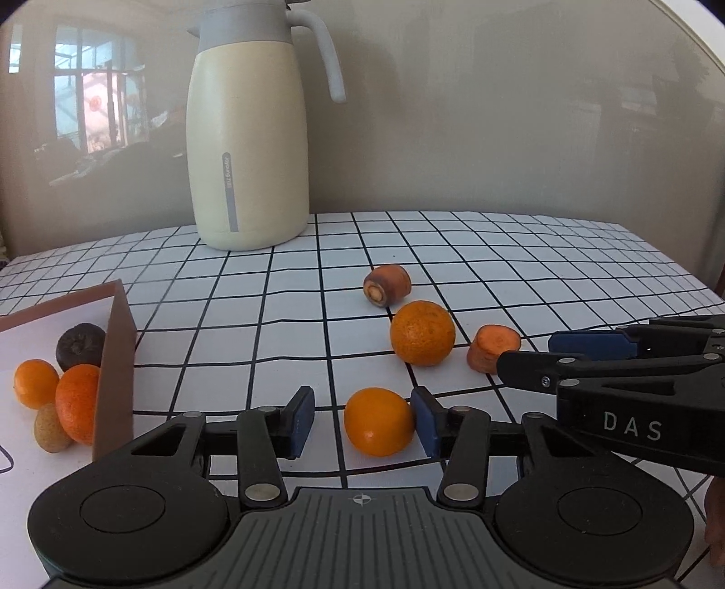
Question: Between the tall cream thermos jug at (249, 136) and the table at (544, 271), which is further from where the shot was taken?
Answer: I think the table.

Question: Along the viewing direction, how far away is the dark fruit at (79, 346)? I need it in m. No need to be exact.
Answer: 0.16 m from the camera.

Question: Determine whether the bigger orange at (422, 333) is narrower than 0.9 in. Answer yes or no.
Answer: No.

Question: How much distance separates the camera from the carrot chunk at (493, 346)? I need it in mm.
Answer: Maybe 185 mm.

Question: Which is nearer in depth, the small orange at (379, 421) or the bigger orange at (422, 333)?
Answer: Looks like the small orange.

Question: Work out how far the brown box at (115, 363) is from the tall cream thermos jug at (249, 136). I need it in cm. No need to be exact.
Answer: It comes to 23 cm.

